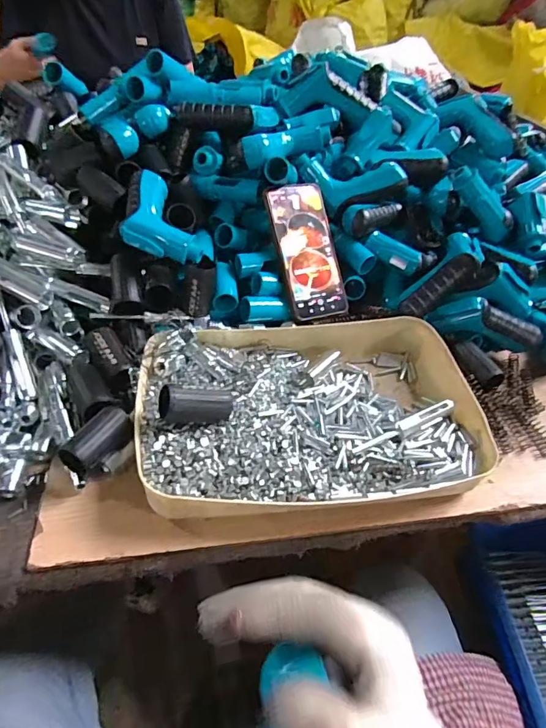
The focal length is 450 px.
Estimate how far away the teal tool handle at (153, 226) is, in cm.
51.0
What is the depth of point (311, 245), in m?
0.555
